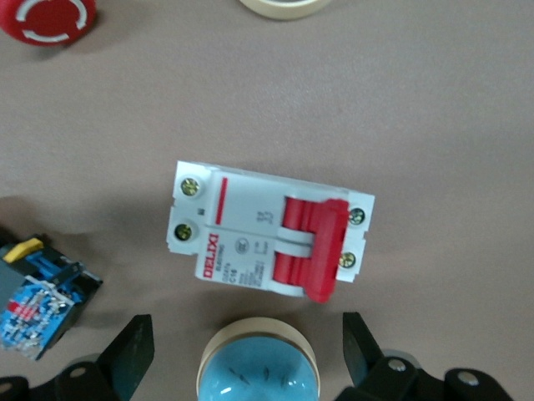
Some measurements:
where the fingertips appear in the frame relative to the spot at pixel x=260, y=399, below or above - Above.
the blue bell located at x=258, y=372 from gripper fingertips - 2.7 centimeters.
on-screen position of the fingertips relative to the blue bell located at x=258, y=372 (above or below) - Above.
